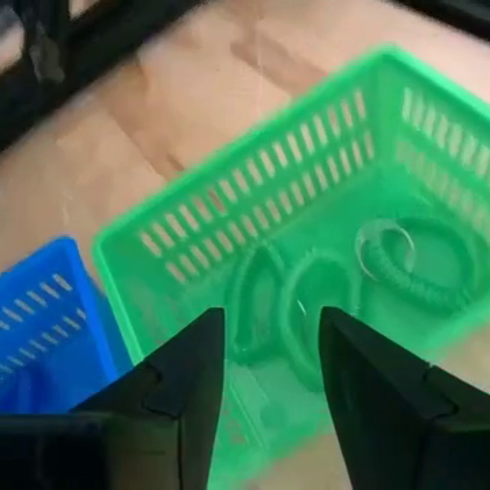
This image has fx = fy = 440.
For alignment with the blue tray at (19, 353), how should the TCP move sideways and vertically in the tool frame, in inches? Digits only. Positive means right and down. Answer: (-4.6, 2.7)
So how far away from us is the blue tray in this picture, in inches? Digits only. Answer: 8.6
